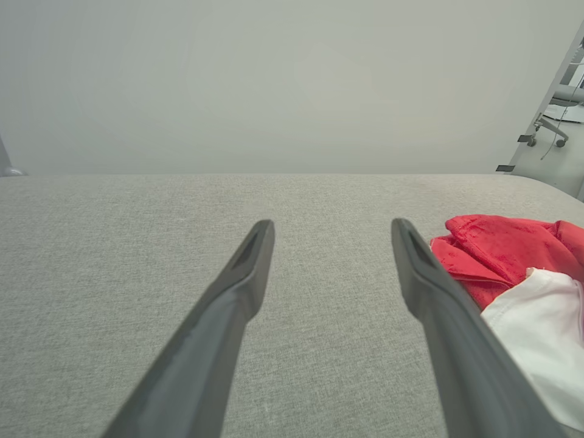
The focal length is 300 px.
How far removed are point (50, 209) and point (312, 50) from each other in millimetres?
478

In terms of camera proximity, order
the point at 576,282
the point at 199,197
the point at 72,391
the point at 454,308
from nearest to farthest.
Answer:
the point at 454,308 < the point at 72,391 < the point at 576,282 < the point at 199,197

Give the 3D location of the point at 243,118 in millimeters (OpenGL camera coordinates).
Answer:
(-99, 204, -606)

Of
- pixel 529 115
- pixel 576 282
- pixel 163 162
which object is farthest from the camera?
pixel 529 115

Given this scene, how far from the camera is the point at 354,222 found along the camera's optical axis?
1.103 ft

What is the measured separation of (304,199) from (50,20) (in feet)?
1.627

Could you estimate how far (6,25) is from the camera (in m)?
0.462

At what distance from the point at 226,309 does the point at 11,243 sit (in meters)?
0.296

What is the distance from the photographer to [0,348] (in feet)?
0.633

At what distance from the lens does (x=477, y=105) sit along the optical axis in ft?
2.201

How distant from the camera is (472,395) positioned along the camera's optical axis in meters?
0.053

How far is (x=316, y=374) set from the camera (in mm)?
197

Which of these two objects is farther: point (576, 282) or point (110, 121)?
point (110, 121)

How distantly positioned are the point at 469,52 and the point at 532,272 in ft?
1.877

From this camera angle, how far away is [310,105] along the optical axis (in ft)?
1.997

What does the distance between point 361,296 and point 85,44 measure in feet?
1.914

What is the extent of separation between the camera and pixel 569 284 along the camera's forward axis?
0.230 metres

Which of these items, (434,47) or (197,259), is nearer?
(197,259)

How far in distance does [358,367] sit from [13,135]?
707 millimetres

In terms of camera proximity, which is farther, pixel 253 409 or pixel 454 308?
pixel 253 409

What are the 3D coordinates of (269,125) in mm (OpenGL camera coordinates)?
(-47, 197, -622)

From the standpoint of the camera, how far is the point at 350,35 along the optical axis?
54.1 cm

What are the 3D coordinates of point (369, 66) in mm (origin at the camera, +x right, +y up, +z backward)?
(157, 311, -580)
